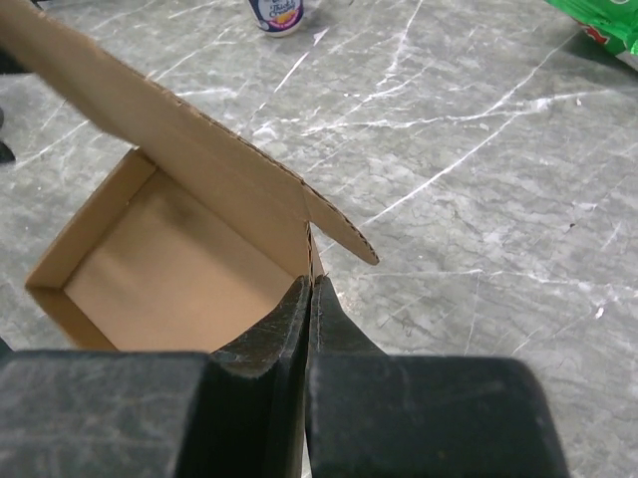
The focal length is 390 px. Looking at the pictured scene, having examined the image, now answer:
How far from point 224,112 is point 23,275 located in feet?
0.800

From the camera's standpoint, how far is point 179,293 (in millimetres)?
298

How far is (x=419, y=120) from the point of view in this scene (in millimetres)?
357

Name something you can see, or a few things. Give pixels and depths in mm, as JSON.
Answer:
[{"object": "box", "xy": [179, 269], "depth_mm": 303}]

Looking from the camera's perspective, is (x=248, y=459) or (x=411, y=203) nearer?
(x=248, y=459)

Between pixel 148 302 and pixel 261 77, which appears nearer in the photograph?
pixel 148 302

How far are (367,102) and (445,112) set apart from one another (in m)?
0.073

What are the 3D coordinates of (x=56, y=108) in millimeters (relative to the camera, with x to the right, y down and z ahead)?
(-306, -146, 439)

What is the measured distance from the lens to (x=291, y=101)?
1.279ft

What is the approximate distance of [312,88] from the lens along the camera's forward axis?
1.287 feet

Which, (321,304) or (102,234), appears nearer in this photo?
(321,304)

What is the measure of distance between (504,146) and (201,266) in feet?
0.885

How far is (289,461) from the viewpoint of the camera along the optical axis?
75 mm

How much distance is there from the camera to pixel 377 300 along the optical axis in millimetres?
300

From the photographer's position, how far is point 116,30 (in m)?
0.478

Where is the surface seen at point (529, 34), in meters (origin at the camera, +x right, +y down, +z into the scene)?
(0.198, -0.197, 0.377)

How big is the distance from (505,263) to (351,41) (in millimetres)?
275

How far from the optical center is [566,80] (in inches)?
13.80
